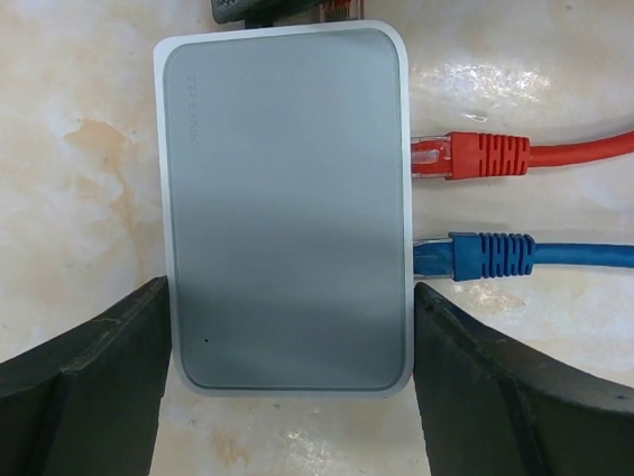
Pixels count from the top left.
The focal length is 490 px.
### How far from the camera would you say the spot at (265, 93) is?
Around 4.8in.

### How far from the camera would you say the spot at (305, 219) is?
Around 5.0in.

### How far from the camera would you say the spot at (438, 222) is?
Around 6.1in.

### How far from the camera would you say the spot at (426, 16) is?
Around 5.8in.

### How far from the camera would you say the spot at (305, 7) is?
Around 5.2in.

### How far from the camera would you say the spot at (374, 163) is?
Around 4.9in.

